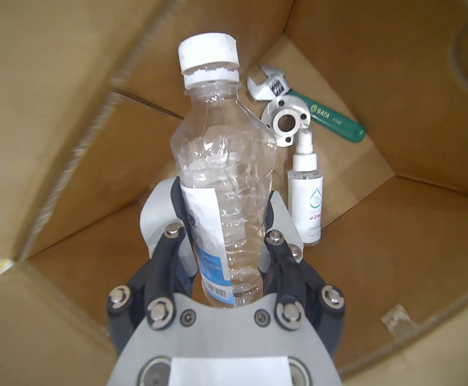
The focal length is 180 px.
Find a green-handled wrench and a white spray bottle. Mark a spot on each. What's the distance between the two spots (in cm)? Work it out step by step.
Green-handled wrench: pixel (275, 86), depth: about 19.3 cm
White spray bottle: pixel (304, 178), depth: about 19.5 cm
Offset across the image: about 11.0 cm
Depth offset = 19.5 - 19.3 = 0.2 cm
Total distance = sqrt(offset across the image^2 + depth offset^2) = sqrt(11.0^2 + 0.2^2) = 11.0 cm
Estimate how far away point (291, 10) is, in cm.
14.9
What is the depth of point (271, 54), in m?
0.192
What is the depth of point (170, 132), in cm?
16.8
